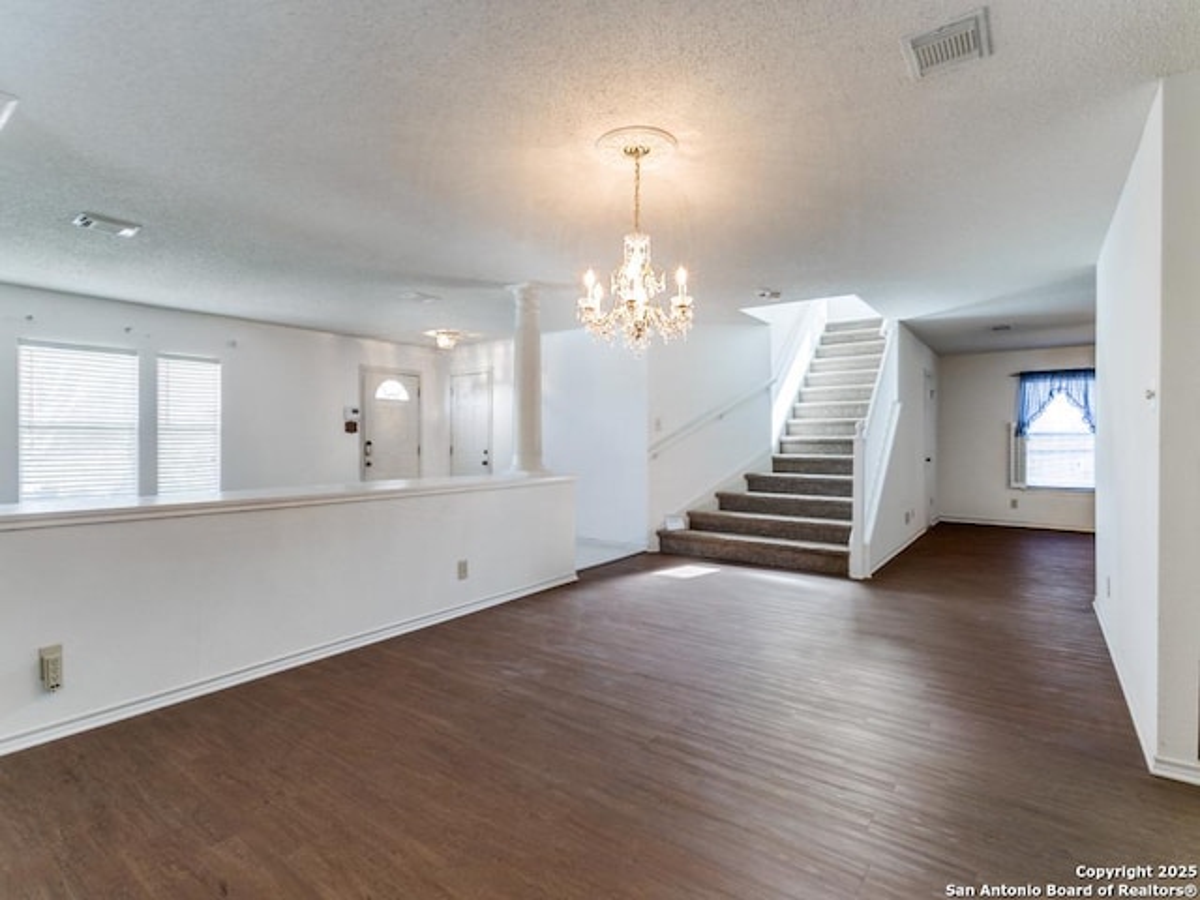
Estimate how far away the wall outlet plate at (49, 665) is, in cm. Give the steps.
Edges: (50, 645), (51, 692)
Real span ≈ 19.8 cm
Span in the image = √((51 - 50)² + (692 - 645)²) = 47 px
Focal length ≈ 590 px
Depth = focal length · real span / span in the image = 590 · 19.8 / 47 = 248.6 cm
